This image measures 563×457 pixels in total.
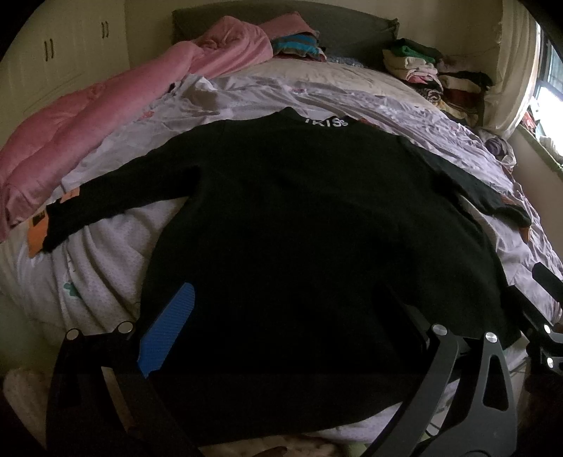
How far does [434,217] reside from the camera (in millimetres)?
236

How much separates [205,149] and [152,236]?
0.504ft

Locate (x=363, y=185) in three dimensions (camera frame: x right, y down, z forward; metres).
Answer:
(0.105, -0.049, 0.261)

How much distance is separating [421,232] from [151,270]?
281 mm

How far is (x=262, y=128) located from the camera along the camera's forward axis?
1.089 ft

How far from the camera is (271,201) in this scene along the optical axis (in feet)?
0.755

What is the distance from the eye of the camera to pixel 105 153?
312mm

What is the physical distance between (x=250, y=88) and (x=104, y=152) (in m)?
0.404

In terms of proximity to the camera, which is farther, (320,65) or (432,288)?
(320,65)

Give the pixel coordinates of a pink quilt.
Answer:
(88, 141)

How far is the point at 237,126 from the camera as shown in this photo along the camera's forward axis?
333 mm

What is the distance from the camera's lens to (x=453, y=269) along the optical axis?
18.3 centimetres

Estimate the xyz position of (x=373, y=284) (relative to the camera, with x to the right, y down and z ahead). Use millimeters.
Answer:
(81, 53, 174)

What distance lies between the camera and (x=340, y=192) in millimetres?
248

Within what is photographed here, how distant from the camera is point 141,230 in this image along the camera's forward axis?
7.68 inches

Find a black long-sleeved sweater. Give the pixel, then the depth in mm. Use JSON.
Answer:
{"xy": [299, 211], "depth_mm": 224}

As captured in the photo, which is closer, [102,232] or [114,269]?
[114,269]

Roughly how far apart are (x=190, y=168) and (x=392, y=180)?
28.0 cm

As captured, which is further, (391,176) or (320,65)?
(320,65)
